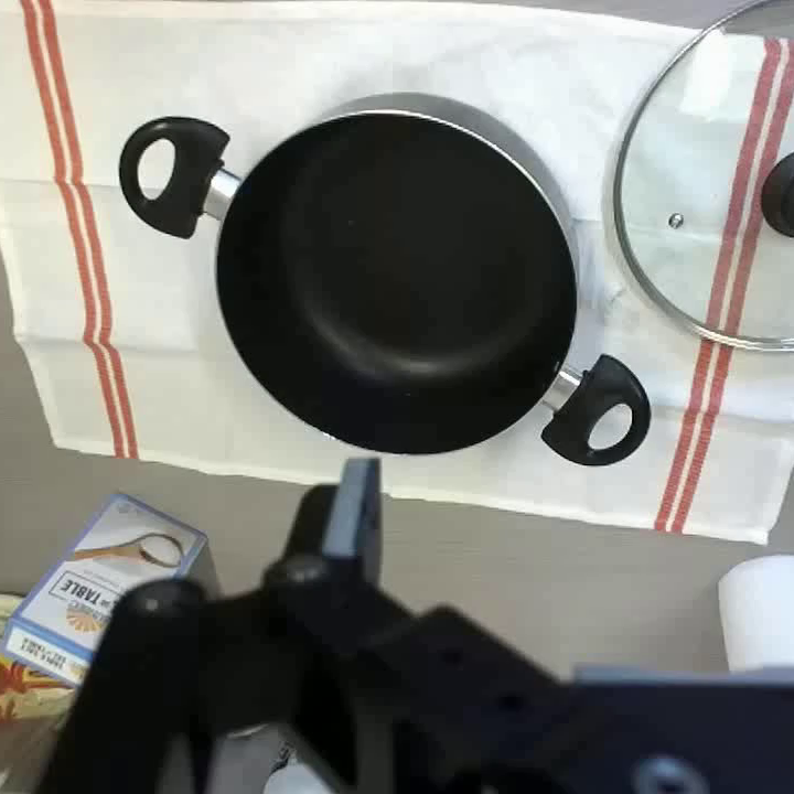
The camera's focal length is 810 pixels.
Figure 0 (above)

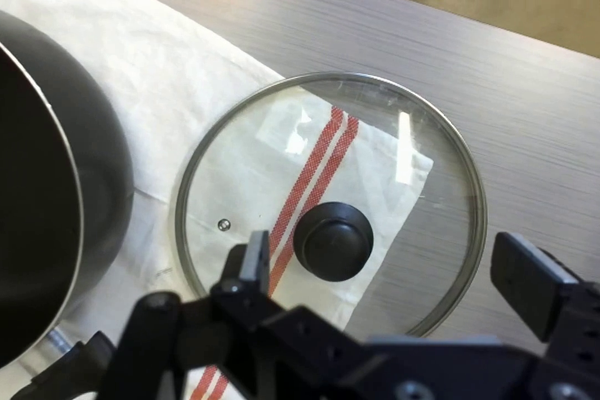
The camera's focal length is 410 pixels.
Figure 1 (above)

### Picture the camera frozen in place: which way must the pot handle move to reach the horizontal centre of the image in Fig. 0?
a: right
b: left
b

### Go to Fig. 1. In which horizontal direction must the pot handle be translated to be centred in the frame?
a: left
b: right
b

